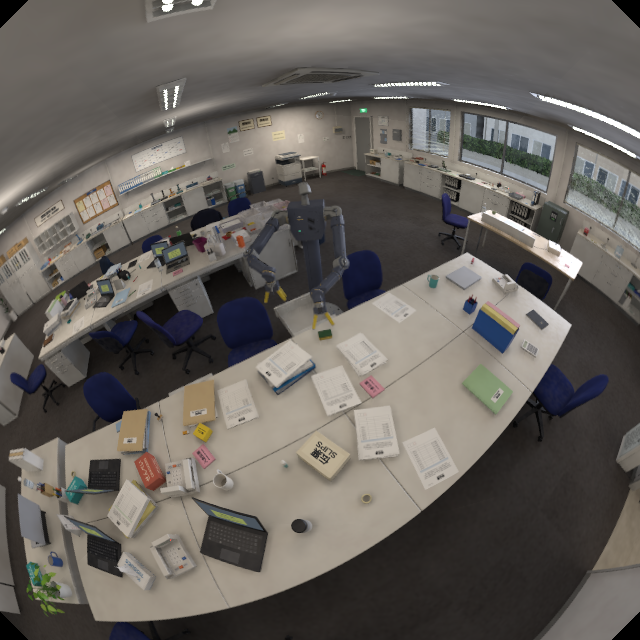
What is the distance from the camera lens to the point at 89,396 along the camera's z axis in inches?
57.15

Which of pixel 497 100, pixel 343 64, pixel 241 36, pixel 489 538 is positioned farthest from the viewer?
pixel 497 100

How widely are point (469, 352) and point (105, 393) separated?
277.5cm

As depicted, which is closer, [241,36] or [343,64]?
[241,36]

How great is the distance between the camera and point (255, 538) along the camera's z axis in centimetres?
92.0

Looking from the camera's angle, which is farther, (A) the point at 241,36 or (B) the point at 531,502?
(B) the point at 531,502

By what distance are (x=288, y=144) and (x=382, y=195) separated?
364.6 centimetres

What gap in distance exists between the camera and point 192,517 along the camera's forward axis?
3.252 ft

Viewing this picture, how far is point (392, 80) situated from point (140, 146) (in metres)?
6.464

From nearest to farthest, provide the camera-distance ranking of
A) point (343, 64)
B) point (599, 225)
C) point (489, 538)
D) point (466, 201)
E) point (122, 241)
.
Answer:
point (489, 538) → point (343, 64) → point (599, 225) → point (466, 201) → point (122, 241)

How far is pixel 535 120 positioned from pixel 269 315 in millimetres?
6180

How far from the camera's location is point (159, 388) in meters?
2.433

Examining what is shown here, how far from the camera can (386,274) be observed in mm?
3497

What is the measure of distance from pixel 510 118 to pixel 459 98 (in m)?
1.349

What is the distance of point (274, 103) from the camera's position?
15.733 feet

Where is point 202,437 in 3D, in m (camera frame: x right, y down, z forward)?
(-0.679, 0.679, 1.298)

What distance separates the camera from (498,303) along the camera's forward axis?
6.302 ft

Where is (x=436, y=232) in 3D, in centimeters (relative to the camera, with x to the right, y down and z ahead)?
(217.6, -163.4, 435.7)

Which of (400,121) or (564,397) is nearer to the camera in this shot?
(564,397)

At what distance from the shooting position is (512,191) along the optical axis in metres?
4.112

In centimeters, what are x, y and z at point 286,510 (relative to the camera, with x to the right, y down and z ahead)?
(-16.5, 93.8, 104.1)

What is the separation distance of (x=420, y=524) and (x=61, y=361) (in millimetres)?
4277

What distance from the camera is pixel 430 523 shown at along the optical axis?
4.496ft
